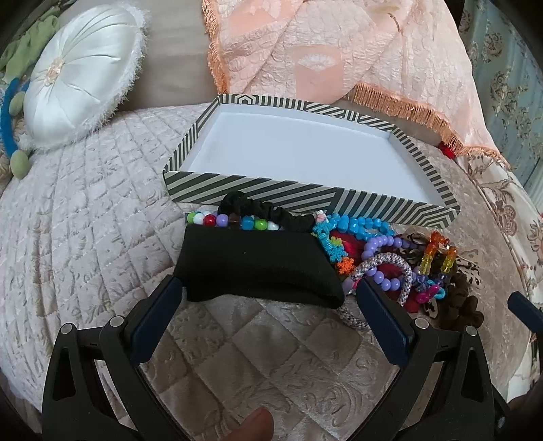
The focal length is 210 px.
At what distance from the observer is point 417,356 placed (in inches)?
1.79

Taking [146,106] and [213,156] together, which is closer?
[213,156]

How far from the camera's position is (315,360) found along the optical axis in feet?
0.352

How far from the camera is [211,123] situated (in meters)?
0.277

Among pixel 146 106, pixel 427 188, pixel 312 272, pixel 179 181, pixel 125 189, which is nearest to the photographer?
pixel 312 272

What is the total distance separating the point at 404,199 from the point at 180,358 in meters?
0.220

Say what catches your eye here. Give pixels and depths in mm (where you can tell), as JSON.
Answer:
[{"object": "white round cushion", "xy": [81, 78]}, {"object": "peach fringed cloth", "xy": [339, 58], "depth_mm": 302}, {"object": "black scrunchie", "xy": [268, 210], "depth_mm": 149}, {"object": "wide black band", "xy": [251, 265]}, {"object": "striped box", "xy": [258, 197]}]

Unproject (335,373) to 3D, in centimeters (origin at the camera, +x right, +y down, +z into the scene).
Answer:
(4.2, 9.5, 10.1)

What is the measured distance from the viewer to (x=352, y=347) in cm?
11.4

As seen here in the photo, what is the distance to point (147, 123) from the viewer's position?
0.304 m

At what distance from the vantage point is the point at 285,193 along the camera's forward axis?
0.545 feet

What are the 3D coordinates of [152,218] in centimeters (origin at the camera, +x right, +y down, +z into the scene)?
(-10.5, -0.3, 16.9)

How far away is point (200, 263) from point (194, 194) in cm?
7.6

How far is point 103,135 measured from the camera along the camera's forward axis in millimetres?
274

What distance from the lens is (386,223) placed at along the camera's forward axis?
185mm

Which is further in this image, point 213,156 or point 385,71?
point 385,71

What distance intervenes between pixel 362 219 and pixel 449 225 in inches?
6.38

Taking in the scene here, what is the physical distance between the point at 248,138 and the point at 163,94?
33.0 centimetres
